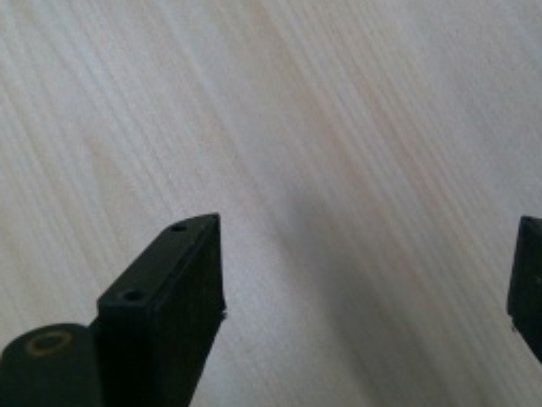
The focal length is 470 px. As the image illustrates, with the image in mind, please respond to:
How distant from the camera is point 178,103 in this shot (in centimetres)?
14.4

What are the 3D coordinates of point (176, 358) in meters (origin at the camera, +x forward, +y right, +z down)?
(0.077, -0.015, 0.025)

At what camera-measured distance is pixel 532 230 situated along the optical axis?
87 millimetres

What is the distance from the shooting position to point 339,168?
0.443 feet

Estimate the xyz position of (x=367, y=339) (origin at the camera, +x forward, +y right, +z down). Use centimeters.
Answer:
(13.4, 2.8, 4.0)

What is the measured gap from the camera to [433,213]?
0.130 meters

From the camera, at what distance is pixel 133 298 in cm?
7.3

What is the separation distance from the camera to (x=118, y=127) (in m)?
0.148

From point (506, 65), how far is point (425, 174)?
0.126 feet

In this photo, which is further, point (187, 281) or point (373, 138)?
point (373, 138)

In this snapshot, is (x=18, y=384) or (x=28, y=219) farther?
(x=28, y=219)

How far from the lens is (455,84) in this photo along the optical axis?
5.07 inches

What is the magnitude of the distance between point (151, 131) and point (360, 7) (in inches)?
2.86

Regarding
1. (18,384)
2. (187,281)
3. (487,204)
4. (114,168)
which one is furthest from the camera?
(114,168)

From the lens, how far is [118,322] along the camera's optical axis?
6.9cm

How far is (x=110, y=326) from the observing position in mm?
69

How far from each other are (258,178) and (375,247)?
40mm

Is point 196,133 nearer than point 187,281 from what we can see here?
No

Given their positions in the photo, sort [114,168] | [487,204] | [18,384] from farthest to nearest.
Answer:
[114,168]
[487,204]
[18,384]

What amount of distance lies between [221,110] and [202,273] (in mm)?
66

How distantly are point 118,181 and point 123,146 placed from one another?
0.011 m

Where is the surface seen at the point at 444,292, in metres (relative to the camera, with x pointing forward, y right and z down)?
(0.129, 0.050, 0.026)

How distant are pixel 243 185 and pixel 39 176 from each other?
6.5 centimetres
